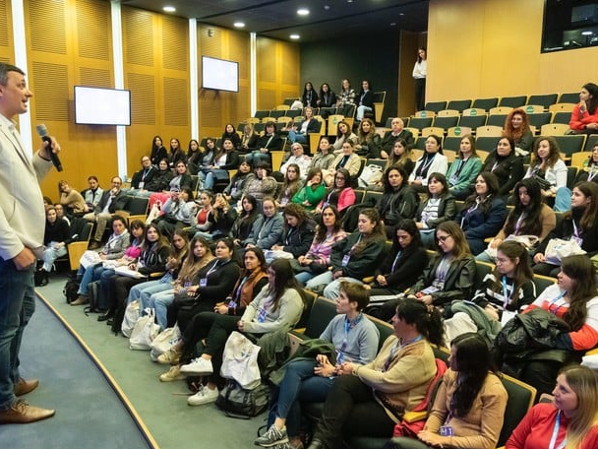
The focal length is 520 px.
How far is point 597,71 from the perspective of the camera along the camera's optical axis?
777cm

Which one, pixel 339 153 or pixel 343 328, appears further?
pixel 339 153

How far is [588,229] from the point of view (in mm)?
3460

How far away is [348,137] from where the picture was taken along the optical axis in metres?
7.67

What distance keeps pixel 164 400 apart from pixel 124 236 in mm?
2736

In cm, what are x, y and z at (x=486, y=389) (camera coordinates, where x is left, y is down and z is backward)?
(-77, 67, -214)

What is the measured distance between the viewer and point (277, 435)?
2743 mm

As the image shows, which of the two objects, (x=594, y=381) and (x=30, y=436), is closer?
(x=594, y=381)

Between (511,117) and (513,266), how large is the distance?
2.90 metres

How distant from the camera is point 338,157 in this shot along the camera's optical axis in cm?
694

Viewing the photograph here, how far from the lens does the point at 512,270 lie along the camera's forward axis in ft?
9.82

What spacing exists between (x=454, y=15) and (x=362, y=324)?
8.39 meters

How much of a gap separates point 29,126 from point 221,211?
5029 mm

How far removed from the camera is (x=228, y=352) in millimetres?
3279

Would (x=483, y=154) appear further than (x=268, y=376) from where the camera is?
Yes

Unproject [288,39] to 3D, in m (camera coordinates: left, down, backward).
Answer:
(0.27, -4.81, -13.67)

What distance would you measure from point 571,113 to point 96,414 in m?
6.04

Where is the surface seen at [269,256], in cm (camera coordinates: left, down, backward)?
(27, 29, -482)

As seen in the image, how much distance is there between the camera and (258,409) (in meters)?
3.15

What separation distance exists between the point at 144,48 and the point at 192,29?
4.45 feet

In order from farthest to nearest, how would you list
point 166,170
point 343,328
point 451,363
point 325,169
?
1. point 166,170
2. point 325,169
3. point 343,328
4. point 451,363

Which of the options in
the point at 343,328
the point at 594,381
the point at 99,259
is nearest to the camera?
the point at 594,381

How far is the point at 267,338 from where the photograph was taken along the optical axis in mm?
3216
